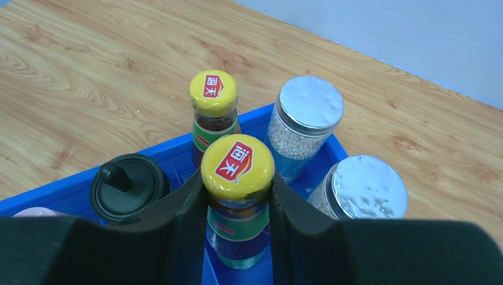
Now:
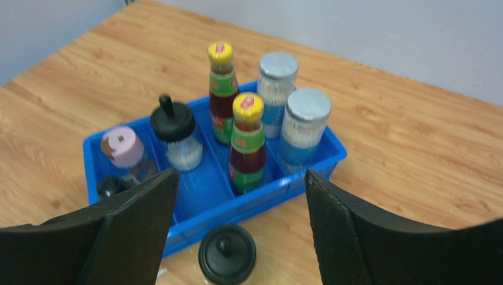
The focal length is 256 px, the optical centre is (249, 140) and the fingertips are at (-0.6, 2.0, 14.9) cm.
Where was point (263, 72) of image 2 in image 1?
[285, 112]
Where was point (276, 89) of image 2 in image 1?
[301, 141]
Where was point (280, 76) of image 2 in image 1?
[313, 127]
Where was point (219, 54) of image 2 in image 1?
[210, 99]
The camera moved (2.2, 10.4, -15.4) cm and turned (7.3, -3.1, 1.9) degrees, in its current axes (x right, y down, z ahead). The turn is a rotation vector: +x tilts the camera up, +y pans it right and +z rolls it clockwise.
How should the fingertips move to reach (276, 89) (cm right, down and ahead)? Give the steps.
Same point in image 1: (301, 141)
Lens distortion: small
With the camera's turn undone = (301, 141) rotated by (-7.3, 3.1, -1.9) degrees = (317, 172)
Shift in y = 172 - 89 = 83 px
Pixels from centre = 172 - 140 = 32 px
Depth = (focal length * move down - pixels from centre * move ahead) / shift = (256 * 10.4 - 32 * (-15.4)) / 83 = (2662.4 - (-492.8)) / 83 = 3155.2 / 83 = 38.0 cm
Right of the camera = (x - centre x) * depth / focal length = (276 - 249) * 38.0 / 256 = 4.0 cm
Down from the camera = (y - centre y) * depth / focal length = (89 - 140) * 38.0 / 256 = -7.6 cm
Offset = (right, down, depth) - fingertips = (4.0, -7.6, 38.0) - (-0.6, 2.0, 14.9) = (4.6, -9.6, 23.1) cm
Between the fingers? no
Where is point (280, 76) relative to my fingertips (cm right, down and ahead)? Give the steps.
Same point in image 1: (313, 127)
Lens distortion: small
With the camera's turn undone = (313, 127) rotated by (-7.3, 3.1, -1.9) degrees = (328, 157)
Shift in y = 157 - 76 = 81 px
Pixels from centre = 157 - 140 = 17 px
Depth = (focal length * move down - pixels from centre * move ahead) / shift = (256 * 10.4 - 17 * (-15.4)) / 81 = (2662.4 - (-261.8)) / 81 = 2924.2 / 81 = 36.1 cm
Right of the camera = (x - centre x) * depth / focal length = (280 - 249) * 36.1 / 256 = 4.4 cm
Down from the camera = (y - centre y) * depth / focal length = (76 - 140) * 36.1 / 256 = -9.0 cm
Offset = (right, down, depth) - fingertips = (4.4, -9.0, 36.1) - (-0.6, 2.0, 14.9) = (5.0, -11.0, 21.2) cm
Between the fingers? no
